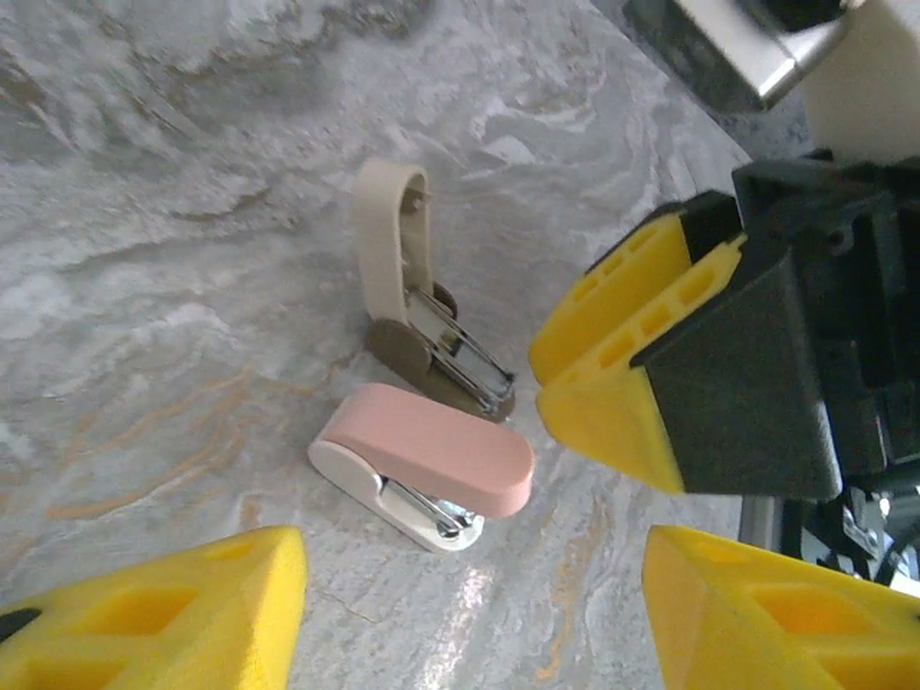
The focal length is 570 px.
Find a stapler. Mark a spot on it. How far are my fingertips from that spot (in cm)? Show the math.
Where the fingertips would meet: pixel (474, 558), depth ≈ 9.3 cm
Stapler: pixel (429, 466), depth ≈ 16.4 cm
Ahead = object depth - fingertip depth = 16.4 - 9.3 = 7.1 cm
Right of the fingertips ≈ -1.2 cm
Down from the fingertips ≈ 0.0 cm
Total distance = sqrt(ahead^2 + right^2 + down^2) = sqrt(7.1^2 + (-1.2)^2 + 0.0^2) = 7.2 cm
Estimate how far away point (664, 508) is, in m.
0.259
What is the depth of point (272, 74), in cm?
24.9
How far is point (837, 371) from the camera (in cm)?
12.0
